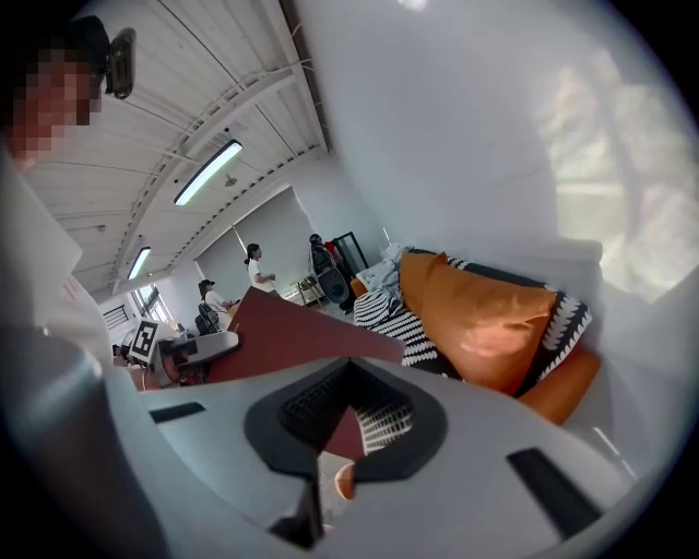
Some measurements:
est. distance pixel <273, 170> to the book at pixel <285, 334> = 359.9 cm
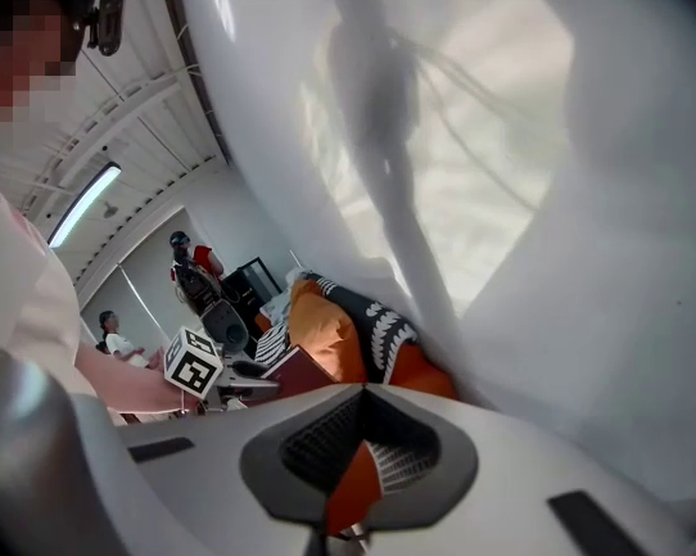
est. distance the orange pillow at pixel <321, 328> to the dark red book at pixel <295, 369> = 11.4 cm
